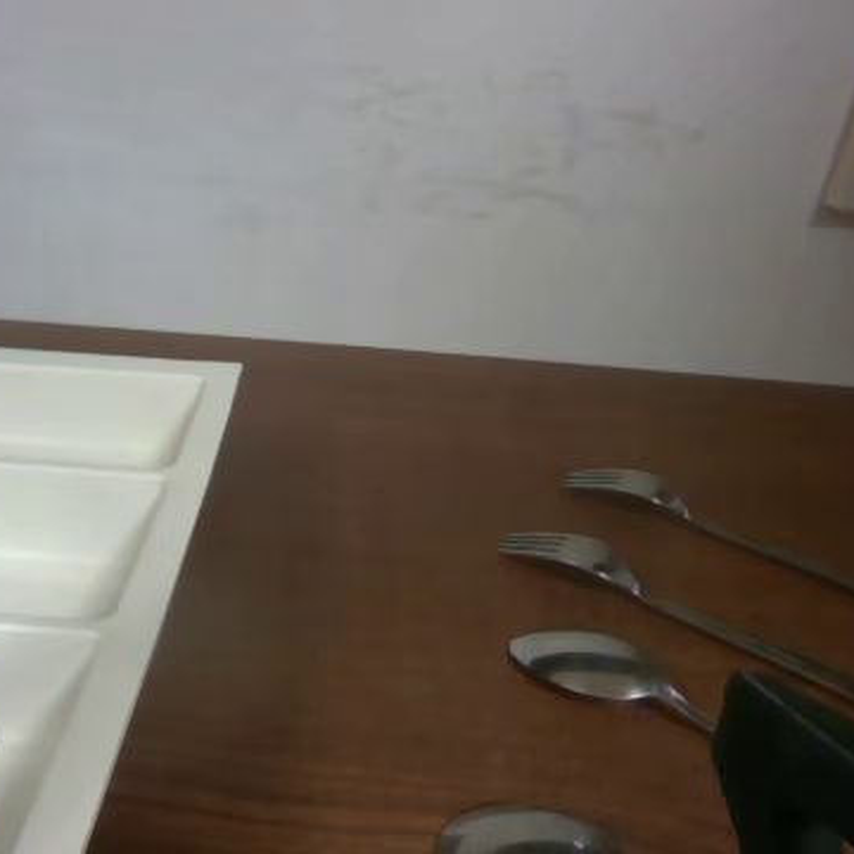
1. Relative to the gripper, how far over to the left or right is the metal handle at (850, 686)?
22.0 cm to the right
2. Relative to the gripper, how far over to the left or right is the fork at (565, 549)?
11.4 cm to the right
3. Suppose you drive the end effector forward by 41 cm. Would you still come up short of the metal handle at (850, 686)? Return a boolean.
false
4. Question for the scene: gripper goes 40 cm ahead in its facing direction — is the fork at (565, 549) still beyond it? Return a boolean.
false
